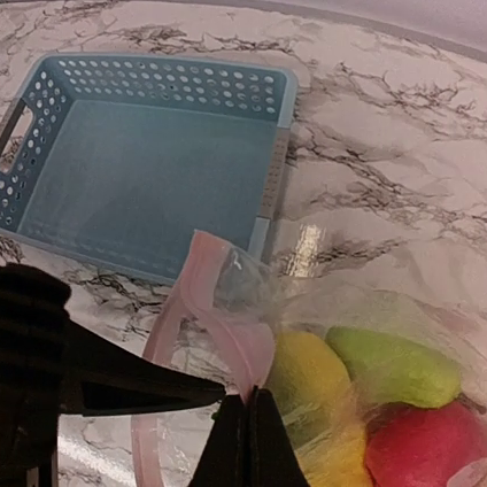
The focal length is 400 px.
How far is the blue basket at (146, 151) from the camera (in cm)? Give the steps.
Actual size: about 21.6 cm
Edges: (110, 267), (146, 55)
Apparent size = sqrt((146 - 110)^2 + (267 - 55)^2) = 215 px
Distance = focal length * actual size / apparent size = 400 * 21.6 / 215 = 40.2 cm
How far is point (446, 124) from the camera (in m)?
0.398
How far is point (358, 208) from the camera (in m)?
0.375
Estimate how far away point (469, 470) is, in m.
0.166
